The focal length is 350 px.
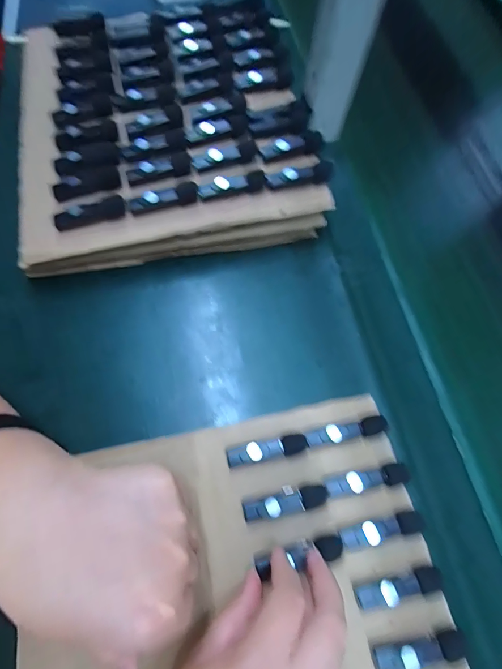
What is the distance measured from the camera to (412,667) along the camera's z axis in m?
0.22

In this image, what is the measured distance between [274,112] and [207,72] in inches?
3.86

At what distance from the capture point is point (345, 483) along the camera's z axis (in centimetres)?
26.7

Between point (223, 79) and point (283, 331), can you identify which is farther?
point (223, 79)

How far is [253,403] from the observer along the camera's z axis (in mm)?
308

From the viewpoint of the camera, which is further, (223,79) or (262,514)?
(223,79)

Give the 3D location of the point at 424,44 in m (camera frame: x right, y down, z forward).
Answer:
(0.222, -0.371, 0.442)

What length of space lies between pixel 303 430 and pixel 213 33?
45.0 centimetres

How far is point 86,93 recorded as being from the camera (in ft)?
1.18

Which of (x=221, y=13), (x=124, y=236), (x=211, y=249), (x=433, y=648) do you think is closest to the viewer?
(x=433, y=648)

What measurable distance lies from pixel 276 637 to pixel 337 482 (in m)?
0.11

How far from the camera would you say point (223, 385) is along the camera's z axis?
312 mm

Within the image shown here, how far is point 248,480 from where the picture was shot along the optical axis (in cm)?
28.0

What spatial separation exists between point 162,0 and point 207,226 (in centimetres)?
44.1

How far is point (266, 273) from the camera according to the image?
353 mm

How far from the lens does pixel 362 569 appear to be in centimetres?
25.6

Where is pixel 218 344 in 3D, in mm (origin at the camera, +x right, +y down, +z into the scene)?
(-30, 10, 326)

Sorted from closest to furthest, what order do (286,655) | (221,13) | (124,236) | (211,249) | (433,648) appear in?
(286,655), (433,648), (124,236), (211,249), (221,13)

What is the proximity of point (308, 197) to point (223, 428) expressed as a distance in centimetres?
23.1

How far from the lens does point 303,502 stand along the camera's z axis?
26.0cm

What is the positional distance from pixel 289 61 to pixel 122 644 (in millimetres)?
503

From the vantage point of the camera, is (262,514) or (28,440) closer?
(28,440)

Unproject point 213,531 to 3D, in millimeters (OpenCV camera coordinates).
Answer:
(-29, 151, 265)
